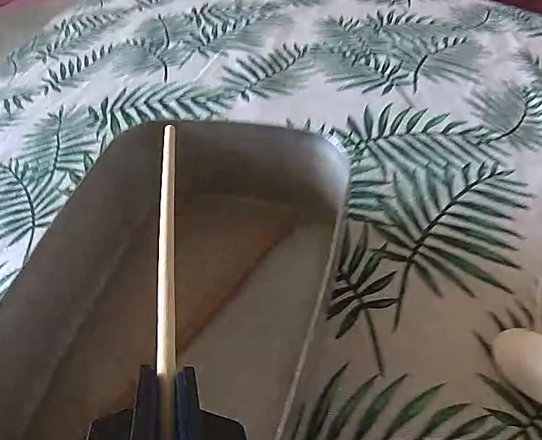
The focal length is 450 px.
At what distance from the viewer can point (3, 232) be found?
0.258 metres

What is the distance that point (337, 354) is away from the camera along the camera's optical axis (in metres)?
0.192

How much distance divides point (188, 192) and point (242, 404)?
0.434ft

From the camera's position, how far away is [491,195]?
9.97 inches

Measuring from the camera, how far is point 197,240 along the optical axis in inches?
9.36

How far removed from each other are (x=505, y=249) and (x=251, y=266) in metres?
0.145

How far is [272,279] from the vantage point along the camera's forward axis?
0.717 feet

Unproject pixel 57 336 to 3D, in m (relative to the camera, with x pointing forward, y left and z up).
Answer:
(0.186, 0.099, -0.054)

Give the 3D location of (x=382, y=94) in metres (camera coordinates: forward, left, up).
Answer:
(0.334, -0.091, 0.098)

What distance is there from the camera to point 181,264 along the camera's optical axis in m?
0.227

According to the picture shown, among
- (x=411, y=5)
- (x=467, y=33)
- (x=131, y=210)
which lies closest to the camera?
(x=131, y=210)

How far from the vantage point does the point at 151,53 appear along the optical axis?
16.45 inches

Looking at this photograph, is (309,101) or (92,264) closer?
(92,264)

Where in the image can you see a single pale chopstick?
(166, 233)

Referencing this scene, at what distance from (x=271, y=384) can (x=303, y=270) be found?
61mm

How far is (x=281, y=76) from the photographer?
0.359m

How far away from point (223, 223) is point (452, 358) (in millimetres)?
139

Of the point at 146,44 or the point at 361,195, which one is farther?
the point at 146,44
